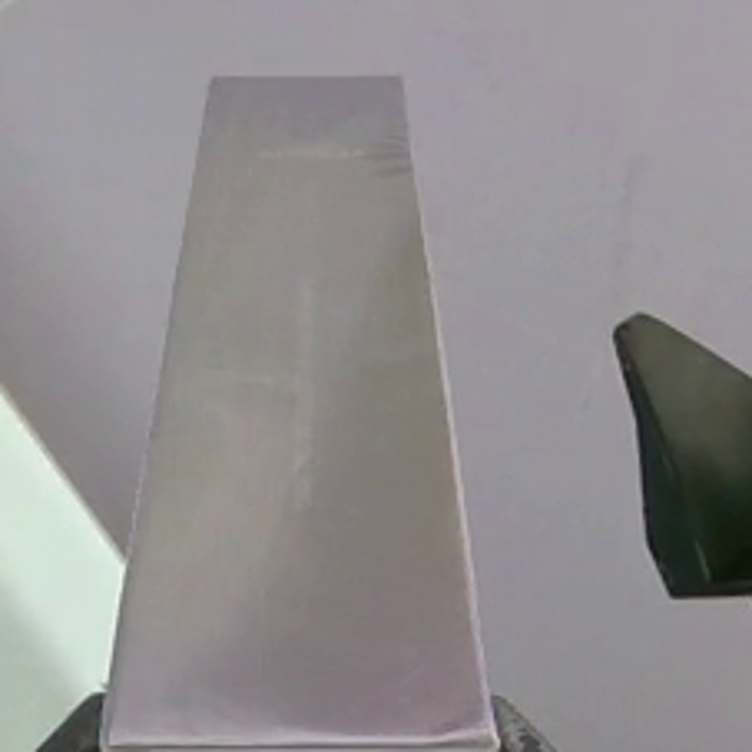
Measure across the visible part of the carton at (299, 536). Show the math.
Actual size ≈ 3.6 cm
Edge pixels: (134, 536), (465, 536)
Size in pixels = 465 − 134 = 331 px
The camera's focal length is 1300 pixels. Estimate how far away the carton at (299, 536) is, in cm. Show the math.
Depth = focal length × actual size / size in pixels = 1300 × 3.6 / 331 = 14.1 cm
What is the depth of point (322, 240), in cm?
19.5
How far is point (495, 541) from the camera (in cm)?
70.9
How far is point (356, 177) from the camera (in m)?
0.21
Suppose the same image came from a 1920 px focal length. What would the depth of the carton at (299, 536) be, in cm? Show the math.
Depth = focal length × actual size / size in pixels = 1920 × 3.6 / 331 = 20.9 cm
